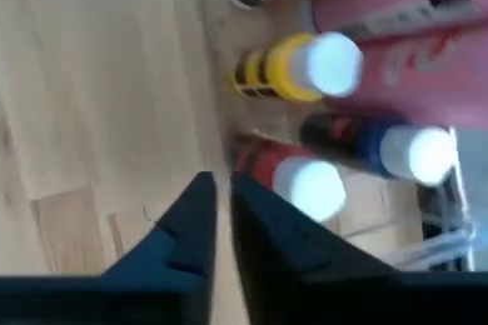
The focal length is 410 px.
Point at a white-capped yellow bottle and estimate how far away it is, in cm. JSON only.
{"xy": [299, 71], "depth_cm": 18.4}
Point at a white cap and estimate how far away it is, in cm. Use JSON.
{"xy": [308, 183], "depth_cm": 17.8}
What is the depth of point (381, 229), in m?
0.308
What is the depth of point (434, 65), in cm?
18.6
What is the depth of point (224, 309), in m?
0.284
